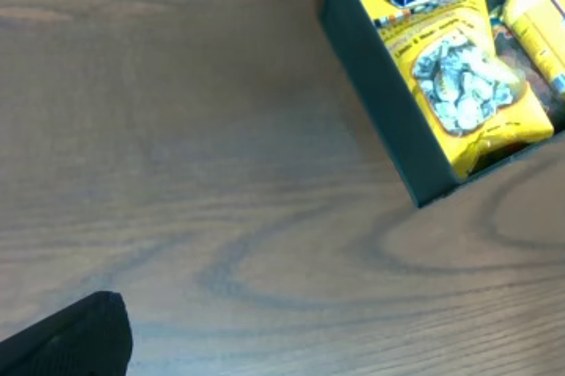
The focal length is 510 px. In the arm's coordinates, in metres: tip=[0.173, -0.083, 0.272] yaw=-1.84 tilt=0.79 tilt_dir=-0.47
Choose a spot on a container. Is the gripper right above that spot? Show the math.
Container: pixel (359, 68)
Where the gripper would land: (278, 309)
Error right in the picture: about 0.051 m
Error up in the picture: about 0.178 m
Picture right, in the arm's axes = (cos(yaw), sin(yaw)) = (cos(-1.84), sin(-1.84)) = (-0.266, -0.964)
Picture up, in the arm's axes = (-sin(yaw), cos(yaw)) = (0.964, -0.266)
Move = error right * picture right + error up * picture up = 0.051 * (-0.266, -0.964) + 0.178 * (0.964, -0.266) = (0.158, -0.097) m
New position = tip + move = (0.173, -0.083) + (0.158, -0.097) = (0.331, -0.180) m
Distance to move = sqrt(0.158^2 + (-0.097)^2) = 0.185 m
Lined up (within 0.02 m)? 0.185 >= 0.02, so no
